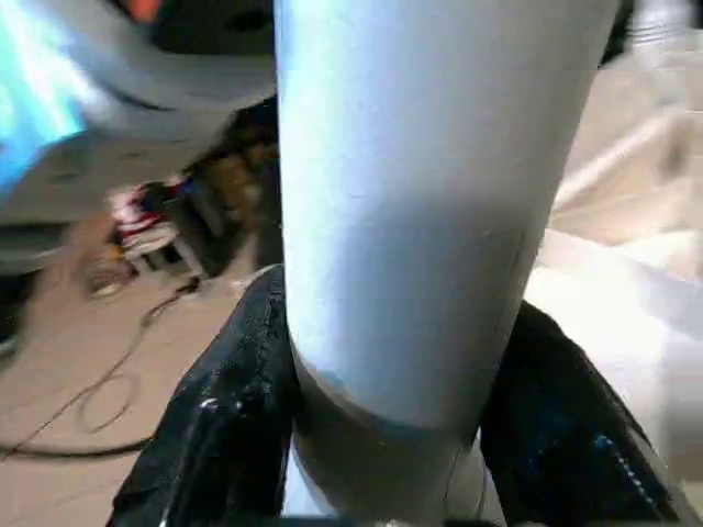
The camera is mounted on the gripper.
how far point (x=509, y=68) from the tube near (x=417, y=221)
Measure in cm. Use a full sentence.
The distance from point (x=509, y=68) to the tube near (x=417, y=221) is 2 centimetres.
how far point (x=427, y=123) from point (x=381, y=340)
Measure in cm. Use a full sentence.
The distance from point (x=427, y=123) to point (x=381, y=340) is 3 centimetres.
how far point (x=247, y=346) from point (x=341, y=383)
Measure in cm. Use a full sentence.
The distance from point (x=247, y=346) to point (x=341, y=383) is 2 centimetres.
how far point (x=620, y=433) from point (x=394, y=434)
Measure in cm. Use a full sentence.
The distance from point (x=620, y=433) to point (x=394, y=434) is 3 centimetres.
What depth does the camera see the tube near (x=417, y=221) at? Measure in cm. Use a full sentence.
The tube near (x=417, y=221) appears at a camera distance of 5 centimetres.
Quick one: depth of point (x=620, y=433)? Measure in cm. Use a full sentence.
The distance between the lens and point (x=620, y=433) is 6 centimetres.
